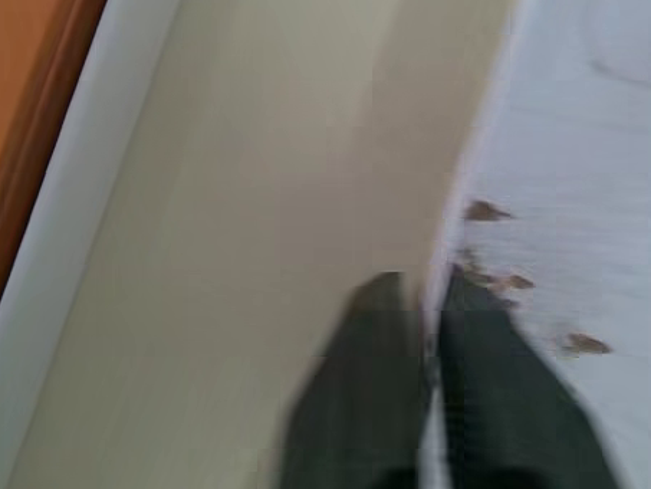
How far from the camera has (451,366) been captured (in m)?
0.073

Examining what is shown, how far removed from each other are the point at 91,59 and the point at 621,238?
3.97 inches

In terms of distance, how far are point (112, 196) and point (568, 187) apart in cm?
8.9

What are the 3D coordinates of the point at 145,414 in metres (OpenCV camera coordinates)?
(-0.034, 0.033, 0.111)

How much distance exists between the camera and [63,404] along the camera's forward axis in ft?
0.368

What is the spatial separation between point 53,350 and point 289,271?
0.047 m

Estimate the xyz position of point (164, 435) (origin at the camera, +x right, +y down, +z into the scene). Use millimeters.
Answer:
(-31, 37, 111)

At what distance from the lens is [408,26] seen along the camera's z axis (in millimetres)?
112

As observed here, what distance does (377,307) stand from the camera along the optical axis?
0.081m

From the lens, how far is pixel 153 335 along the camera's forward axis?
0.112 metres

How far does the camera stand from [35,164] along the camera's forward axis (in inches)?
3.64

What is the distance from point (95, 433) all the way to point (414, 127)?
8.6 cm

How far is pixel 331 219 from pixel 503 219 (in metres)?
0.034

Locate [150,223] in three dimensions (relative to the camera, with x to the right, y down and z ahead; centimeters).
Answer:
(-3.4, -0.4, 11.3)

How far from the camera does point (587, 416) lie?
0.209 feet

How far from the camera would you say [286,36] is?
114 mm

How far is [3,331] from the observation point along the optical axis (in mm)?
93
